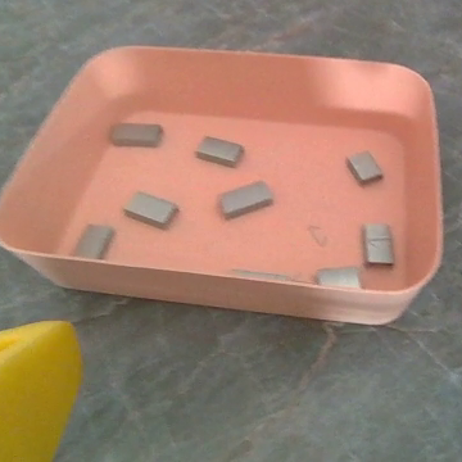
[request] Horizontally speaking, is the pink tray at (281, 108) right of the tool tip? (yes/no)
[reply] No.
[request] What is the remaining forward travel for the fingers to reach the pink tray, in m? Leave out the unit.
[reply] 0.203
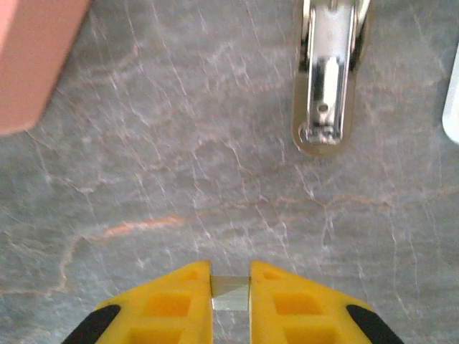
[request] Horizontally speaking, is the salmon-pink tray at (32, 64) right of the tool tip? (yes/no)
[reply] No.
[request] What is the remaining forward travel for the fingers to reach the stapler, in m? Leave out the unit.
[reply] 0.051
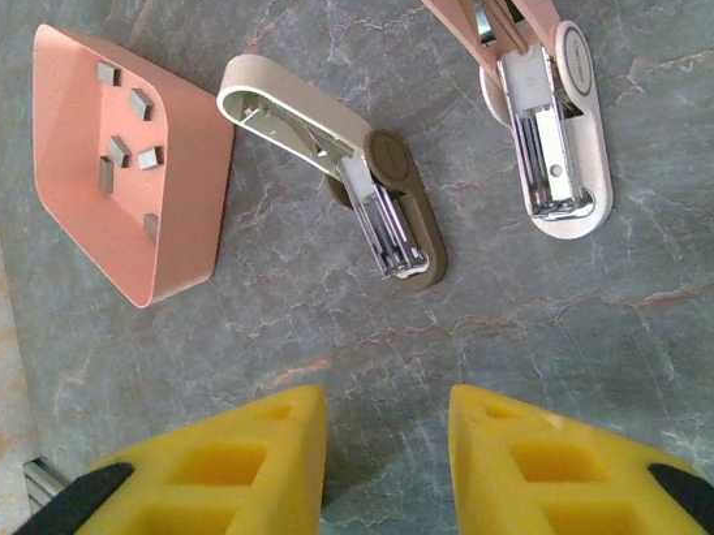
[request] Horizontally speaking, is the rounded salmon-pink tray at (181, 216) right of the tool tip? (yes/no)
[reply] No.
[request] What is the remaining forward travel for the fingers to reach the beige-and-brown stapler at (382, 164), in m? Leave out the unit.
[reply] 0.116
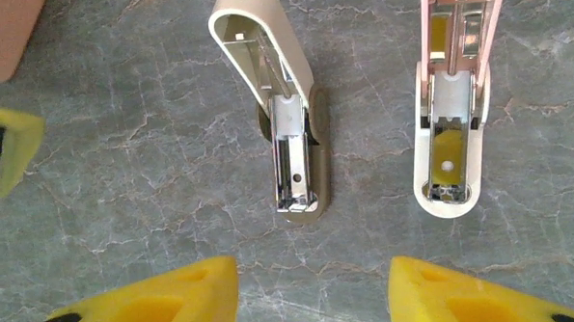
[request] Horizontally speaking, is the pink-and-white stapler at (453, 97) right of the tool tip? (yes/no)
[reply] Yes.
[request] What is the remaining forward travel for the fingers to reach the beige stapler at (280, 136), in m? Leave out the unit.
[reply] 0.083
